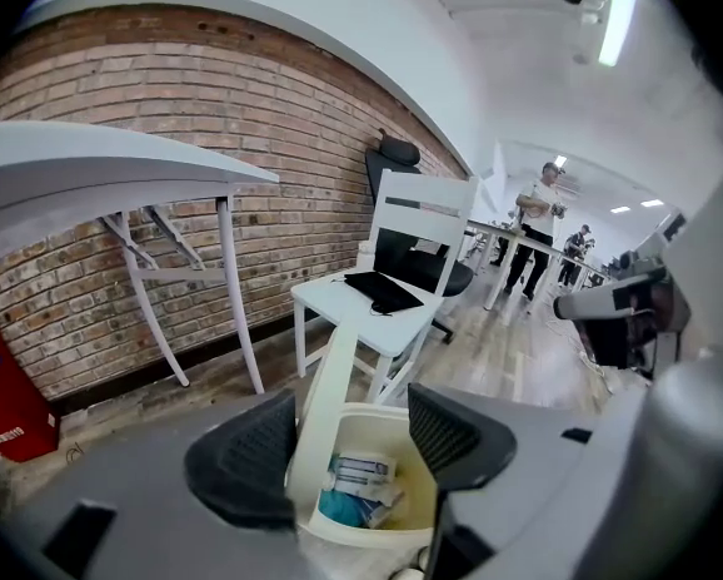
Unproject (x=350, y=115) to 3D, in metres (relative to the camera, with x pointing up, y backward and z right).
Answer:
(0.886, -0.754, -0.042)

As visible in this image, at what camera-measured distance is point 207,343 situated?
0.661 metres

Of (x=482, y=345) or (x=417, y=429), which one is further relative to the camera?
(x=482, y=345)

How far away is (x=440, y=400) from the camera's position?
70mm

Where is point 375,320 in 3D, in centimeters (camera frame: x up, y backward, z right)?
(-7.6, -47.2, 3.7)

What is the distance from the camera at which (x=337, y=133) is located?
29.60 inches

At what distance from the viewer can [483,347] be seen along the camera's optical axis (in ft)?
3.583

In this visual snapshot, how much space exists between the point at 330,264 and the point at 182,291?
0.754 meters

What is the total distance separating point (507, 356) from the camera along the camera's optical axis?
40.92 inches

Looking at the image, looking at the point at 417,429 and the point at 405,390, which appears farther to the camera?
the point at 405,390

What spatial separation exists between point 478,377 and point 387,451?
742 millimetres

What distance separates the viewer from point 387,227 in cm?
72.5

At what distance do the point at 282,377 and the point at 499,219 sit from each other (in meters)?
6.761

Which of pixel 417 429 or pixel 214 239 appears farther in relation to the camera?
pixel 214 239

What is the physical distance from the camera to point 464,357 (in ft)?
3.246

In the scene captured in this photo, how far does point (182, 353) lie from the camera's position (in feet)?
1.895

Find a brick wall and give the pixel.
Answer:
[154,98]

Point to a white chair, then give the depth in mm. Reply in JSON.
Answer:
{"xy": [420, 224], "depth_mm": 647}

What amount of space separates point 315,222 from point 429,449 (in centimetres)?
95.3
